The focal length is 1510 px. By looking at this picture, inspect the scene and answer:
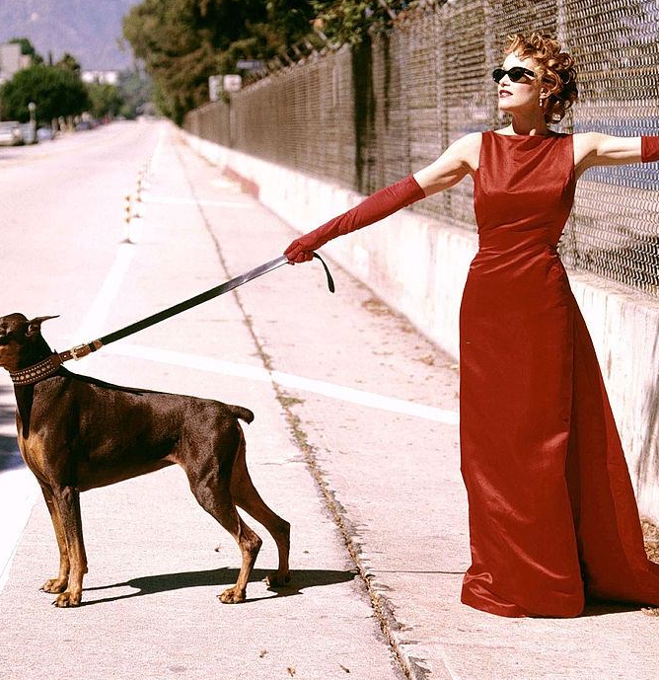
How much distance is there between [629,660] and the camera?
4.89 m

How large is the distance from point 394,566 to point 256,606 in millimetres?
726

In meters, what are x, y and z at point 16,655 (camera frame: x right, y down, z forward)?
(-1.00, 1.01, 4.92)

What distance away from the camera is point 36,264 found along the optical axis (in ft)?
59.7

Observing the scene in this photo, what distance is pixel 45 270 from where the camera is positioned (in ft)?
57.1

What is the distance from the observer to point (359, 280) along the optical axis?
16.8 metres

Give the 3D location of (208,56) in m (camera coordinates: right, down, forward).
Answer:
(-5.66, -13.26, 70.92)

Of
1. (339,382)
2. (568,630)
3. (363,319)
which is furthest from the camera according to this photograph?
(363,319)

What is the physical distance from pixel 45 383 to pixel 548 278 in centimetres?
181

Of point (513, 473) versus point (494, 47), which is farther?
point (494, 47)

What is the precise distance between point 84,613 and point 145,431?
0.67 metres

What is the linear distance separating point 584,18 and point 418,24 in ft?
19.0

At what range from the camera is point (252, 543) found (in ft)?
18.2

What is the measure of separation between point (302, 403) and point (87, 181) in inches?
1384

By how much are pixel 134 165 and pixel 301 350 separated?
163 ft

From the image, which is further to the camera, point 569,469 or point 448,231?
point 448,231

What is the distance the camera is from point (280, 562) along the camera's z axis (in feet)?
18.7

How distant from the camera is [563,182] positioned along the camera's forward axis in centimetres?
519

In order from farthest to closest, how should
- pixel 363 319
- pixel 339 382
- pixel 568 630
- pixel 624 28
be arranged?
pixel 363 319 > pixel 339 382 > pixel 624 28 > pixel 568 630

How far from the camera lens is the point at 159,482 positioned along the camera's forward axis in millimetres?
7710

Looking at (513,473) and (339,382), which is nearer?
(513,473)

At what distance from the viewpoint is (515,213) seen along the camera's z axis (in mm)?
5233

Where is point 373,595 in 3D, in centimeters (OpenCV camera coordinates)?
(16, 94, 561)
